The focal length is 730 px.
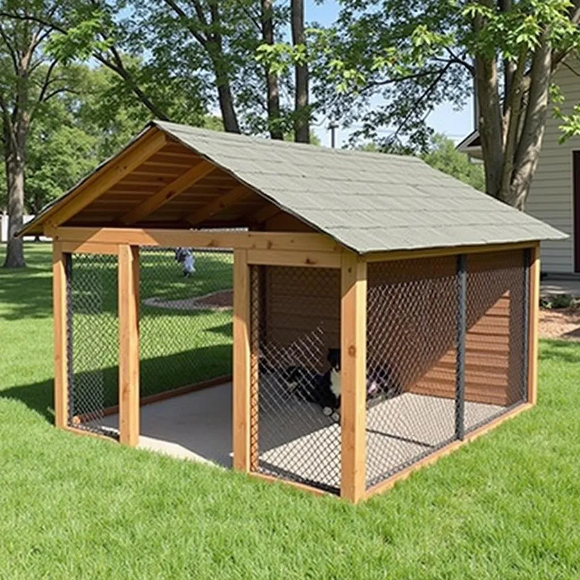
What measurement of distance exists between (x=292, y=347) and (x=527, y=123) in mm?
5605

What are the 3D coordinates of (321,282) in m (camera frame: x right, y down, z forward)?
(0.35, -0.08, 8.17)

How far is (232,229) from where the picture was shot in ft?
26.5

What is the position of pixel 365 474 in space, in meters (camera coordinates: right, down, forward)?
(0.50, 1.22, 4.84)

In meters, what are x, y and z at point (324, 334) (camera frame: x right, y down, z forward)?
(0.38, 0.50, 8.17)

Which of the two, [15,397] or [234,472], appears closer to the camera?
[234,472]

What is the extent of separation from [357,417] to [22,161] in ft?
77.0

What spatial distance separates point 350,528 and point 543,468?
5.68 ft

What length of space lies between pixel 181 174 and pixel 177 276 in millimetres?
15066

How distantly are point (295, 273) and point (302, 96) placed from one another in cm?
692

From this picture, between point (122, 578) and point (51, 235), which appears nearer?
point (122, 578)

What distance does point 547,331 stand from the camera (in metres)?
10.9

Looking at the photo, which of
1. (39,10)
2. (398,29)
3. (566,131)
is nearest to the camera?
(566,131)

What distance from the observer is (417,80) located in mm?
15602

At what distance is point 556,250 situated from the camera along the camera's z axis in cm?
1570

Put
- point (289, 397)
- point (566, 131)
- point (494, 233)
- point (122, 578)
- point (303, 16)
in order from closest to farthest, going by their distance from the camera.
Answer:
point (122, 578) < point (494, 233) < point (289, 397) < point (566, 131) < point (303, 16)

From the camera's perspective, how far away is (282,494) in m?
4.78

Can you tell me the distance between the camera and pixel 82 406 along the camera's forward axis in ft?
22.9

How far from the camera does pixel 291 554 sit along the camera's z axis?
3.93 meters

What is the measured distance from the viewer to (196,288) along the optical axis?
58.7 feet

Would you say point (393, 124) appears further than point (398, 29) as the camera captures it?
Yes

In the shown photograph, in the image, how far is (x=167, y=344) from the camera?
10703 mm

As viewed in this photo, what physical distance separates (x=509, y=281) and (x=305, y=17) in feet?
35.5
